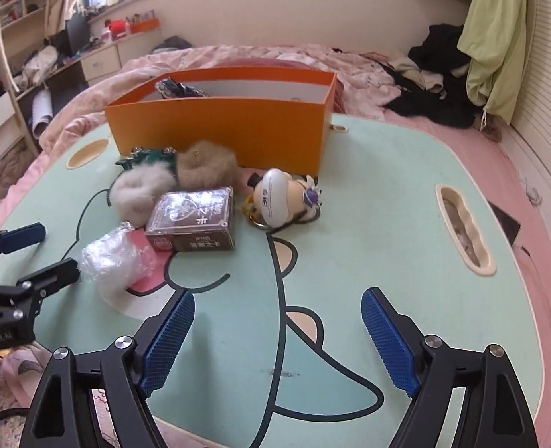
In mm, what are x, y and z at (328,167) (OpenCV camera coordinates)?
(48, -52, 219)

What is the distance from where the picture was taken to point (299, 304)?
0.423 ft

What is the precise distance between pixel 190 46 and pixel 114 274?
1618 mm

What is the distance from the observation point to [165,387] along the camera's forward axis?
0.094 meters

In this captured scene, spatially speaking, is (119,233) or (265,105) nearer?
(119,233)

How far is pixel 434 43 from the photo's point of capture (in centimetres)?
71.5

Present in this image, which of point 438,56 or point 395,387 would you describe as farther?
point 438,56

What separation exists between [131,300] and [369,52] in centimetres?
145.6

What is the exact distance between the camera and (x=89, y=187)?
0.212 metres

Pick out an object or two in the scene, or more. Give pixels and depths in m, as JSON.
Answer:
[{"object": "white scrunchie", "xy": [140, 195], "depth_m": 0.155}, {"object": "orange box", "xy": [230, 129], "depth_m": 0.189}, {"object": "plastic wrap", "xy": [112, 261], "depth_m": 0.120}]

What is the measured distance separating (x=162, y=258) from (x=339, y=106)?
333 mm

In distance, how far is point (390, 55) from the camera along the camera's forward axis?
982mm

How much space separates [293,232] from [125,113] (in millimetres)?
208

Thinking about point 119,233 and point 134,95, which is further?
point 134,95

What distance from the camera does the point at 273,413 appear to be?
8.8 centimetres

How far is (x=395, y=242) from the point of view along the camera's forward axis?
0.517 ft

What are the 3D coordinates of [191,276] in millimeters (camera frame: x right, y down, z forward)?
(-51, 32, 142)

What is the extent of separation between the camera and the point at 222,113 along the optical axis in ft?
0.587
